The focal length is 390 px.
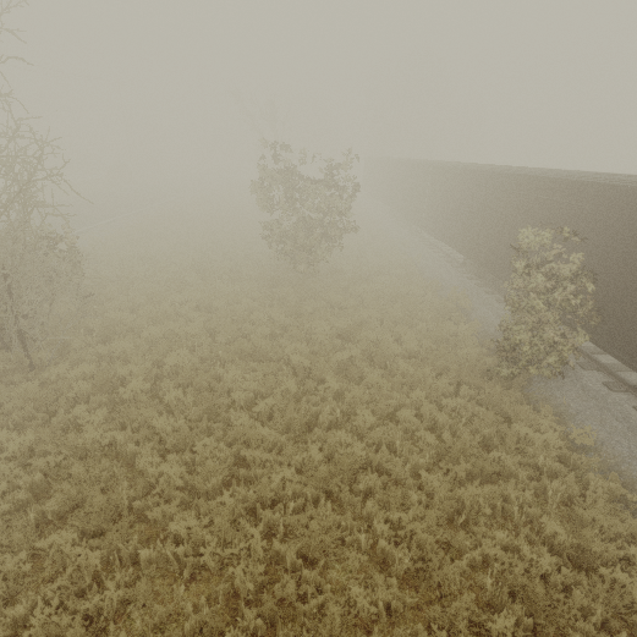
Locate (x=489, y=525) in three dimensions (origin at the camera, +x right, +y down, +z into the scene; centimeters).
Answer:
(292, 351, 645)

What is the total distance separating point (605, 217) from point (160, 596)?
38.1 feet

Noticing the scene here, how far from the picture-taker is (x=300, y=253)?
16.7 metres

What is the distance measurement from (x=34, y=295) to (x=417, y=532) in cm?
839

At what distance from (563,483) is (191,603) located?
666 centimetres

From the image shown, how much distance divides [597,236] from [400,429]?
272 inches

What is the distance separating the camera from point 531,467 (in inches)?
290

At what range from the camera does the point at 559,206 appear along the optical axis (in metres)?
10.8

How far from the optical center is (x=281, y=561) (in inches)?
228

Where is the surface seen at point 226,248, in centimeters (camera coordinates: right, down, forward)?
(-504, -391, 2230)

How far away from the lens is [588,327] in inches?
374

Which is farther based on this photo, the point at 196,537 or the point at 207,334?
the point at 207,334

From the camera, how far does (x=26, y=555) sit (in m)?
5.57

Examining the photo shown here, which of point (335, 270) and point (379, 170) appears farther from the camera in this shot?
point (379, 170)

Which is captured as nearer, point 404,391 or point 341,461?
point 341,461

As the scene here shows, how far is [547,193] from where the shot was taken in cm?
1141

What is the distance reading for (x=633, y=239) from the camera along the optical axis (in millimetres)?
8211

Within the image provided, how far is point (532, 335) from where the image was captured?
9.49 meters

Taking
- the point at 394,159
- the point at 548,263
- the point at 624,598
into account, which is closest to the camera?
the point at 624,598

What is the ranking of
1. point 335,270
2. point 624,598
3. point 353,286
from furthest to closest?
point 335,270, point 353,286, point 624,598

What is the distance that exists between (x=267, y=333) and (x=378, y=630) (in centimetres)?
851

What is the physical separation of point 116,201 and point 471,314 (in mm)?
31095
